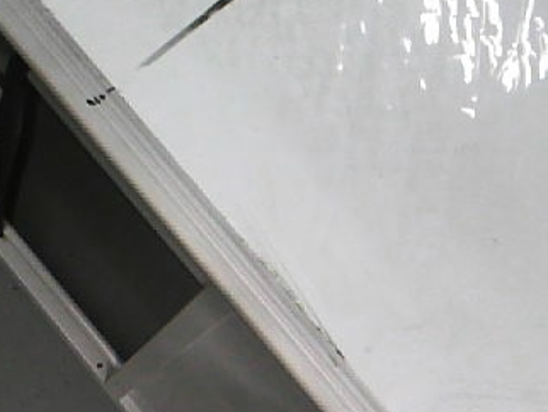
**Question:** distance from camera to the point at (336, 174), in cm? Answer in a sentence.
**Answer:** In this image, the depth of the point at (336, 174) is roughly 29.4 cm.

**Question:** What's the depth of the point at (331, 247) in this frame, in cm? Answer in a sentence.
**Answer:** The depth of the point at (331, 247) is 30.0 cm.

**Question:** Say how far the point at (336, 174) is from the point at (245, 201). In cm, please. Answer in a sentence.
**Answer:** The actual distance between the point at (336, 174) and the point at (245, 201) is close to 3.5 cm.

